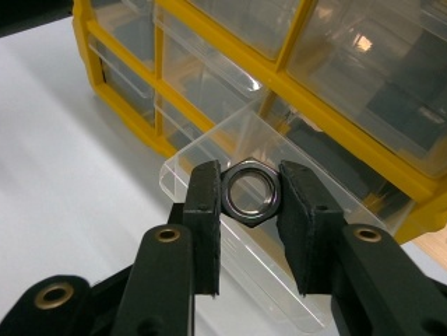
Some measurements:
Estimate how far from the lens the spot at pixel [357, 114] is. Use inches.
around 7 inches
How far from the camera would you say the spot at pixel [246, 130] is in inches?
around 8 inches
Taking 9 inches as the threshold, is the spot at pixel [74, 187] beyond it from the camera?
yes
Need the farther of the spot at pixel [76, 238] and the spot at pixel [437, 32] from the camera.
the spot at pixel [76, 238]
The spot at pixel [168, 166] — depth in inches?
around 7 inches
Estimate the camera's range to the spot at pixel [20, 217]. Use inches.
around 13 inches
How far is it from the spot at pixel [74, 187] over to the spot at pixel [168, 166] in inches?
around 9 inches
